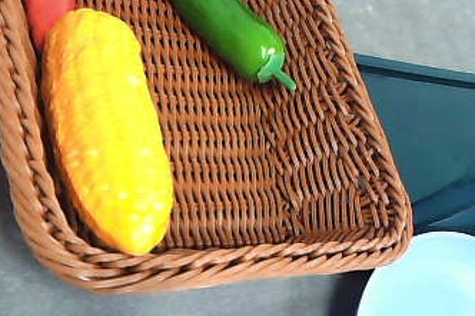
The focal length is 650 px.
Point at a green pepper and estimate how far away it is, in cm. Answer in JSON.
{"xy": [243, 39], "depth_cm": 36.7}
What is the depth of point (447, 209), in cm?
45.7
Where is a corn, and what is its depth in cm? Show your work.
Pixel: (103, 119)
Edges: (55, 145), (158, 119)
Span in the image = √((158 − 55)² + (145 − 119)²) = 106 px
True span ≈ 4.4 cm
Distance = focal length × true span / span in the image = 650 × 4.4 / 106 = 27.0 cm
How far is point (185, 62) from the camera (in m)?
0.377
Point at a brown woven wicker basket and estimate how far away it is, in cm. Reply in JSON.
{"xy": [288, 182], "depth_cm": 37.7}
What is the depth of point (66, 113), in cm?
26.4
